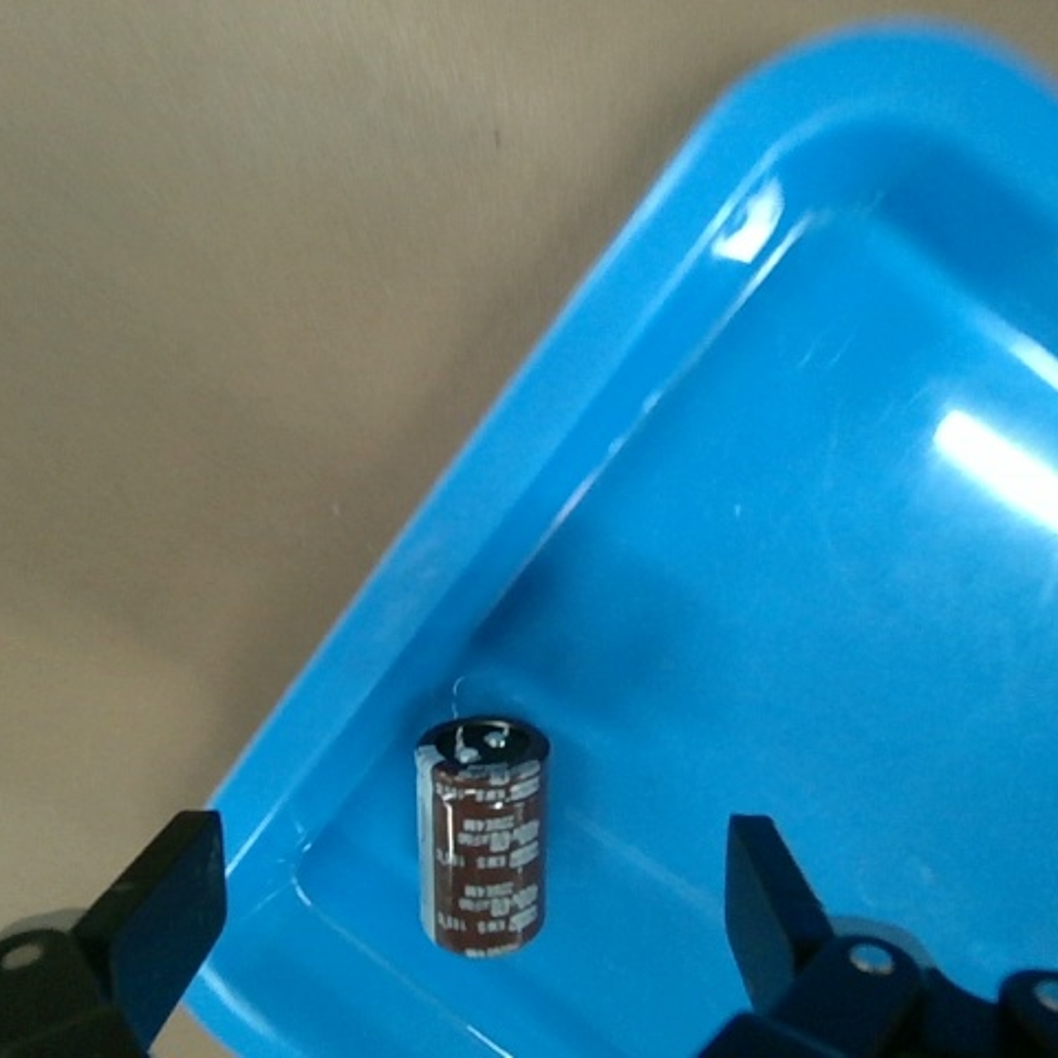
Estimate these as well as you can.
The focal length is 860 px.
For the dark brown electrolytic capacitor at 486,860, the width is 1.1 inches.
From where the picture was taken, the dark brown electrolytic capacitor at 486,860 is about 7.2 inches away.
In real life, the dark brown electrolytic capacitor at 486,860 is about 2.0 inches long.
